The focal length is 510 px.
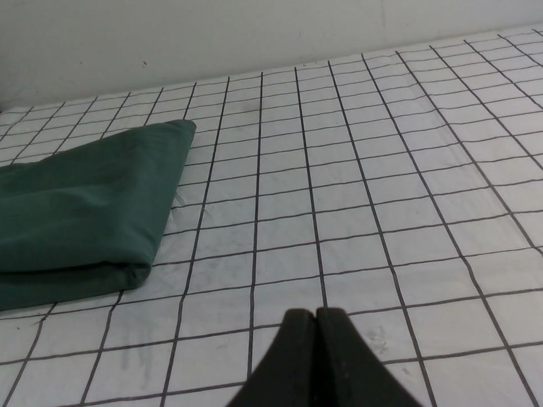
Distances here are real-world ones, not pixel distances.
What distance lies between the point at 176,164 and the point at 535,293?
0.293m

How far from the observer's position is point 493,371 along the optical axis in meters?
0.247

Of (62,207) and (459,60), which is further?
(459,60)

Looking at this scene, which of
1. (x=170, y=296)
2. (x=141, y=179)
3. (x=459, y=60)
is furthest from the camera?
(x=459, y=60)

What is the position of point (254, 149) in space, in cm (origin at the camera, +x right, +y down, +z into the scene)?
(-1.6, -5.2, 49.8)

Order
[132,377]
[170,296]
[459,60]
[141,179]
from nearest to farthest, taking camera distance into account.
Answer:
[132,377], [170,296], [141,179], [459,60]

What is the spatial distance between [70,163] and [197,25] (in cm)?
31.3

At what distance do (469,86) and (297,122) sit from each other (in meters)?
0.188

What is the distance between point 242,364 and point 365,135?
27.8 centimetres

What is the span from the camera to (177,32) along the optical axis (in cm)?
70.7

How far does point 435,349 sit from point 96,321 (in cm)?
20.9

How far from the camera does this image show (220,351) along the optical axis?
0.291m

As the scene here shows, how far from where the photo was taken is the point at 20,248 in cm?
33.6

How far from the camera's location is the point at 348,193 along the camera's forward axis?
40.3 centimetres

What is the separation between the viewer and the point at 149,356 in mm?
299

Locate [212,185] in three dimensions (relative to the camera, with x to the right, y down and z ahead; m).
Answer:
(-0.051, -0.016, 0.450)

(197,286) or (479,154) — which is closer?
(197,286)

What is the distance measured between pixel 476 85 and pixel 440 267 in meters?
0.301

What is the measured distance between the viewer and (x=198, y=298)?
13.05 inches

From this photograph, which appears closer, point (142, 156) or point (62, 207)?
point (62, 207)

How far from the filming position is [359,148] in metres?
0.466

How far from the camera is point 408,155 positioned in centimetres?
44.0

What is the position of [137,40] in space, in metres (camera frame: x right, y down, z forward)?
(-0.182, -0.222, 0.715)
